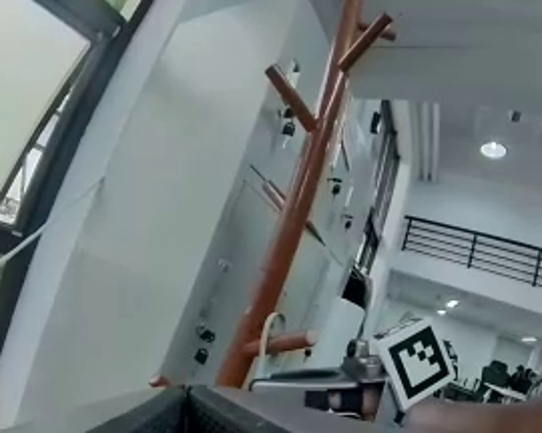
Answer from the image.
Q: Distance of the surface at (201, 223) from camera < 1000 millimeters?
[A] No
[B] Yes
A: B
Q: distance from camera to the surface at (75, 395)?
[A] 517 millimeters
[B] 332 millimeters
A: A
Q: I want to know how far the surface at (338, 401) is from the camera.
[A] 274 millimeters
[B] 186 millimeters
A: A
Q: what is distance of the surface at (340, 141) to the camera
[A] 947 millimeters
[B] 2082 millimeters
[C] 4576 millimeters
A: A
